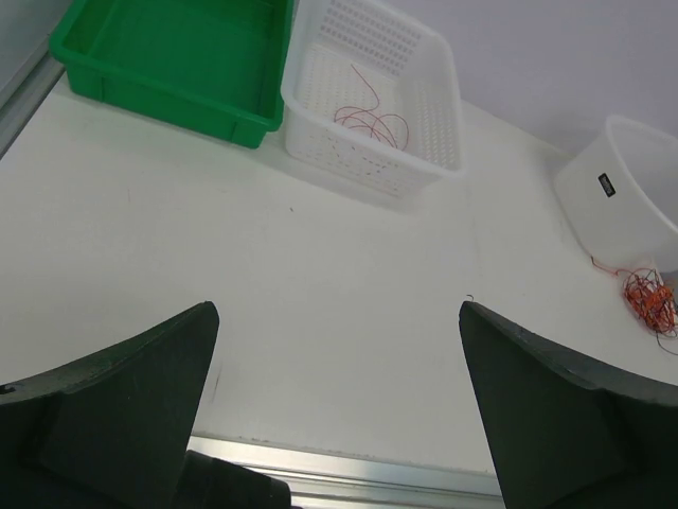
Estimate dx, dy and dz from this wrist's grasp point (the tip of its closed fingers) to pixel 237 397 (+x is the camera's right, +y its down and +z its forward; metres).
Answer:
(-0.084, 0.110, 0.248)

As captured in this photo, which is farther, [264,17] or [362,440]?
[264,17]

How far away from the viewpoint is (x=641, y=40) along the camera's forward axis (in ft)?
2.38

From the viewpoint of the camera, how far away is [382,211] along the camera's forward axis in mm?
596

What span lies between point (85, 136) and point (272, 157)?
0.22 m

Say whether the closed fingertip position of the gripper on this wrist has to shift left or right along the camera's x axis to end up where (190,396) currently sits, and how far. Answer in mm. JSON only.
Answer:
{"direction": "left", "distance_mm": 39}

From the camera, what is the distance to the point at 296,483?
383 millimetres

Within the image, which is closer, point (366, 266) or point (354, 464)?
point (354, 464)

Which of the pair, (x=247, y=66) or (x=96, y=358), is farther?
(x=247, y=66)

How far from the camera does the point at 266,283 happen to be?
1.526 feet

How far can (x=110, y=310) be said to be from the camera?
389 millimetres

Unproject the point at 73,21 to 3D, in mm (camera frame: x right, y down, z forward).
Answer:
(-282, -271, 463)

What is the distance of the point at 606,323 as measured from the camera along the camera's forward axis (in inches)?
27.19

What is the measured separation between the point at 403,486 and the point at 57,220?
1.437 feet

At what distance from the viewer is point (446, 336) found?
1.746ft

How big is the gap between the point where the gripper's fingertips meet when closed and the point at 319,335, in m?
0.32

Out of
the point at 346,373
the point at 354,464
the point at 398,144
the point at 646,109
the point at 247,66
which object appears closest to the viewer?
the point at 354,464

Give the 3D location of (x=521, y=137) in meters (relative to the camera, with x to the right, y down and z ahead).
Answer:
(0.427, -0.279, 0.891)

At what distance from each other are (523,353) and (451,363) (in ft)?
1.47

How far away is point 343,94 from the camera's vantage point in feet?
2.24

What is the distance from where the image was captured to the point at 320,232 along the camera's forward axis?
0.53 meters

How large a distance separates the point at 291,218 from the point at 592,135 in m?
0.78

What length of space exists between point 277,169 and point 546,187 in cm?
58.6

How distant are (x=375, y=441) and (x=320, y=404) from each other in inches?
2.79

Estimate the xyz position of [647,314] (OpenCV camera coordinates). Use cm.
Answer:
(59.4, 9.1, 74.2)

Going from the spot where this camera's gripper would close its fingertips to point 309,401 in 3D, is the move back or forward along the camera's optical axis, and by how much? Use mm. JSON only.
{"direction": "forward", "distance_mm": 273}

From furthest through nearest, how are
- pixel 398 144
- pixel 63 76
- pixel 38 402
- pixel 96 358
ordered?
pixel 398 144 → pixel 63 76 → pixel 96 358 → pixel 38 402
